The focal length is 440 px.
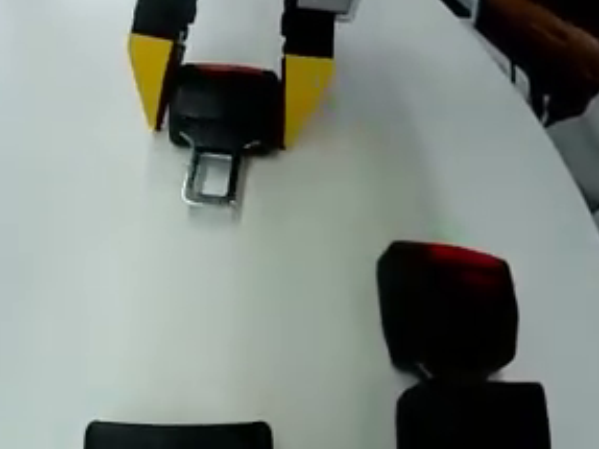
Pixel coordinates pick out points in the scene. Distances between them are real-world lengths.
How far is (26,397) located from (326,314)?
11.3cm

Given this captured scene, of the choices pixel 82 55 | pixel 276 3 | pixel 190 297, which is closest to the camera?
pixel 190 297

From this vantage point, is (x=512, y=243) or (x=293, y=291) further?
(x=512, y=243)

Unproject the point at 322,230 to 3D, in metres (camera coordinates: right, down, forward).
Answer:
(0.010, 0.002, 0.190)

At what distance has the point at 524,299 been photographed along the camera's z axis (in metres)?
0.20

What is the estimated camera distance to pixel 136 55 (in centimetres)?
18.7

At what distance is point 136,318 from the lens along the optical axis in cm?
14.6

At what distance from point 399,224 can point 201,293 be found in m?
0.10

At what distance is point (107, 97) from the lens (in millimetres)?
225

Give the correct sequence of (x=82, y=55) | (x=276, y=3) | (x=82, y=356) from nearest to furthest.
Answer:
(x=82, y=356)
(x=82, y=55)
(x=276, y=3)

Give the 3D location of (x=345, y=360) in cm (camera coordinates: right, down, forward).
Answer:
(1.8, 4.8, 15.5)

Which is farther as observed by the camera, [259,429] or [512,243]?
[512,243]

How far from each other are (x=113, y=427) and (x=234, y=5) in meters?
0.33

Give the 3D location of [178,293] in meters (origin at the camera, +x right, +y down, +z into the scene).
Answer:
(-0.044, 0.025, 0.156)

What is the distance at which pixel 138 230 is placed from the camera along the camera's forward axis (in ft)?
0.56

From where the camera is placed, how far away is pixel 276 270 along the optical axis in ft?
0.56

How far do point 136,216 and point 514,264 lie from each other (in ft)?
0.60

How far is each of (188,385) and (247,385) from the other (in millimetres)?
20

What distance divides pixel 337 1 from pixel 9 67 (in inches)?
8.23

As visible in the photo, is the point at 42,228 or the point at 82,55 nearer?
the point at 42,228

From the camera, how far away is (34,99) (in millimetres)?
218

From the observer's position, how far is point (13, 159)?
0.18 meters

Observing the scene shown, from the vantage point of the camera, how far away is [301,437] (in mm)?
133
